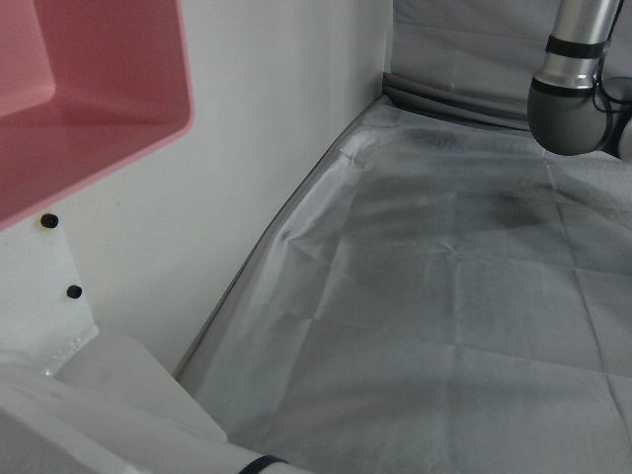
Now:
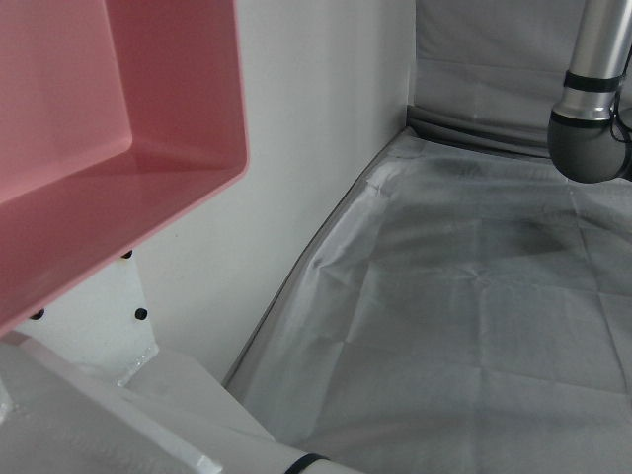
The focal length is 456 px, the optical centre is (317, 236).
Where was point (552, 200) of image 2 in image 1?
[529, 173]
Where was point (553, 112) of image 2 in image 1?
[534, 79]
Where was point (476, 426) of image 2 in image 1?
[449, 406]
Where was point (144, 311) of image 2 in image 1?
[78, 288]
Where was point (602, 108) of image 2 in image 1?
[585, 75]
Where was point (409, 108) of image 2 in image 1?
[385, 75]
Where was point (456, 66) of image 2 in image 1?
[435, 32]
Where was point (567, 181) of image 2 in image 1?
[544, 154]
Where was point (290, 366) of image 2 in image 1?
[254, 346]
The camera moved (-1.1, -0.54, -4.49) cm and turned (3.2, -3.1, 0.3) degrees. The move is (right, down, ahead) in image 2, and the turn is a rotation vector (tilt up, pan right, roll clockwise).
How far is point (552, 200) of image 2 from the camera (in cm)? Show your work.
In image 1: (529, 173)
Lens distortion: small
Without the rotation = (529, 173) rotated by (-3.2, 3.1, -0.3) degrees = (558, 196)
Disparity in x = 558 - 552 = 6 px, too small to triangulate
Depth ≈ 100.5 cm
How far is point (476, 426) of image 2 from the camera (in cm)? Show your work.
In image 1: (449, 406)
Lens distortion: small
Without the rotation = (449, 406) rotated by (-3.2, 3.1, -0.3) degrees = (481, 438)
Disparity in y = 438 - 426 = 12 px
Pixels from centre = 438 - 236 = 202 px
Depth = (focal length * move down - pixels from centre * move ahead) / disparity = (456 * (-0.54) - 202 * (-4.49)) / 12 = (-246.24 - (-906.98)) / 12 = 660.74 / 12 = 55.1 cm
